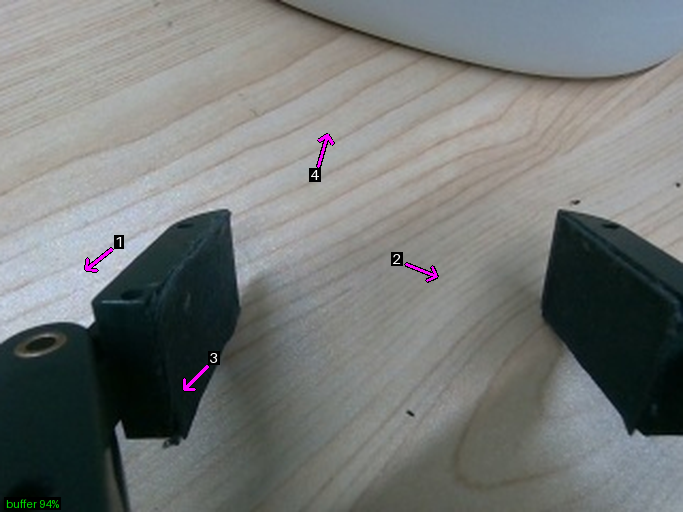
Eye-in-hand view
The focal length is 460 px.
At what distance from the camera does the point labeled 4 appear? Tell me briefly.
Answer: 12.6 cm, roughly.
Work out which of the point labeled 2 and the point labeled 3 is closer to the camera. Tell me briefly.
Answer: the point labeled 3
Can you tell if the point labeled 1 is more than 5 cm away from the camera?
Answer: Yes
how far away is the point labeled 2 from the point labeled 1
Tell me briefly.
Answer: Straight line: 8.2 cm.
